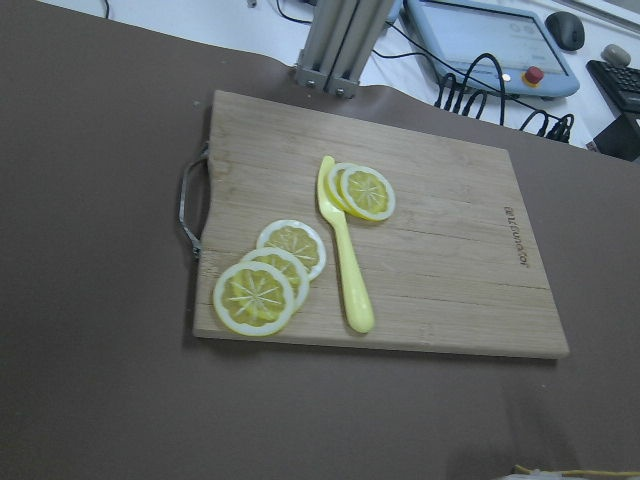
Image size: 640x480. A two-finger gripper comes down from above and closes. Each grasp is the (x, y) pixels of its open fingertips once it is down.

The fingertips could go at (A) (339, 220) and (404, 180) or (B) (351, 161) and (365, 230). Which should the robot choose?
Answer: B

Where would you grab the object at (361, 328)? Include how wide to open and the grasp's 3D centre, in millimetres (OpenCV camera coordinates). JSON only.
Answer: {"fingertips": [[325, 253], [359, 247]], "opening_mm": 33, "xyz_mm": [19, 6, 393]}

